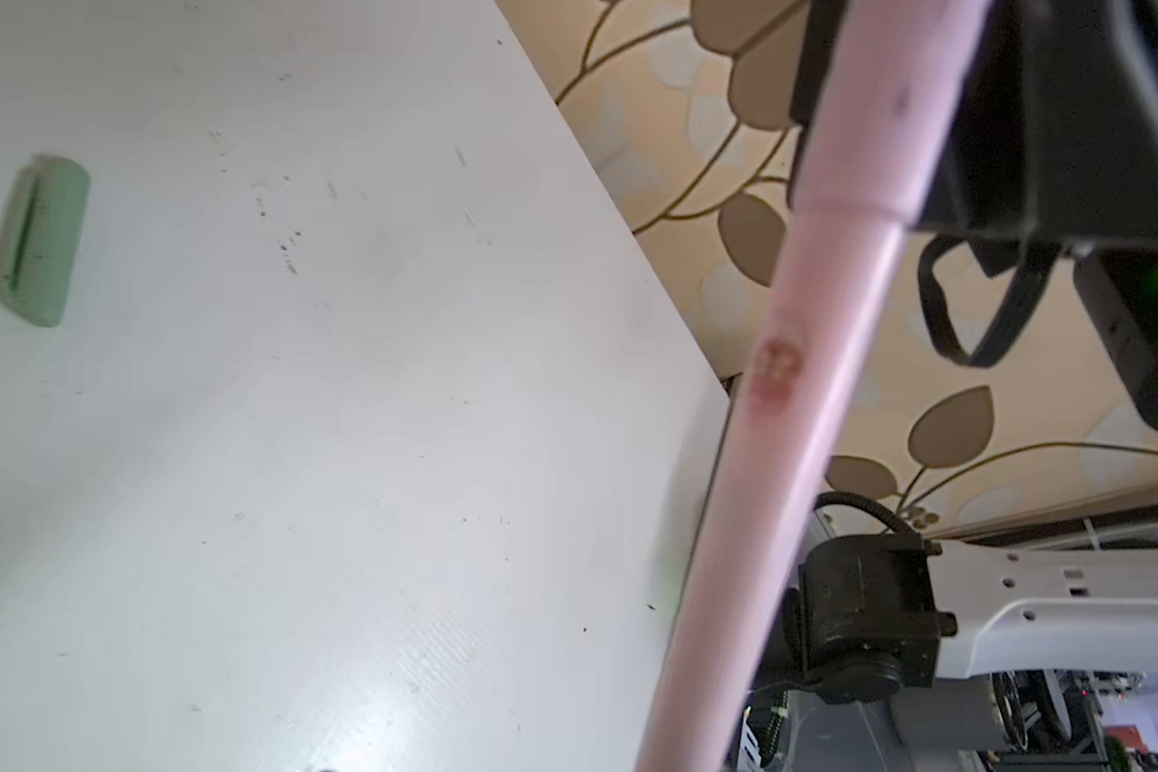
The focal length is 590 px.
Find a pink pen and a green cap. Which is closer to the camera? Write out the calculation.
Pink pen: pixel (783, 454), depth ≈ 6.7 cm
Green cap: pixel (41, 238), depth ≈ 19.7 cm
Comparison: 6.7 < 19.7
Closer to the camera: pink pen
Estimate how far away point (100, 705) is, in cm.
18.0
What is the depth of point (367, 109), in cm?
33.7
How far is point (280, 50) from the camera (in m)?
0.30
